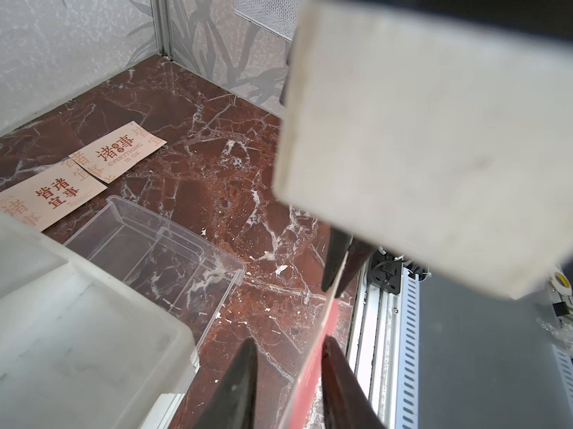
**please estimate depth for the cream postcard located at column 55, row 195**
41.4 centimeters

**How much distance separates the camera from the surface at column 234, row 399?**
6.6 centimeters

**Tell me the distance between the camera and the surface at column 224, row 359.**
35.8 centimeters

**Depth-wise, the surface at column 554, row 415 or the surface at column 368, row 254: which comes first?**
the surface at column 368, row 254

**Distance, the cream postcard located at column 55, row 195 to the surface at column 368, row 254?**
52.9 centimeters

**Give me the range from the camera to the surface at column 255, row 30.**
63.6 centimeters

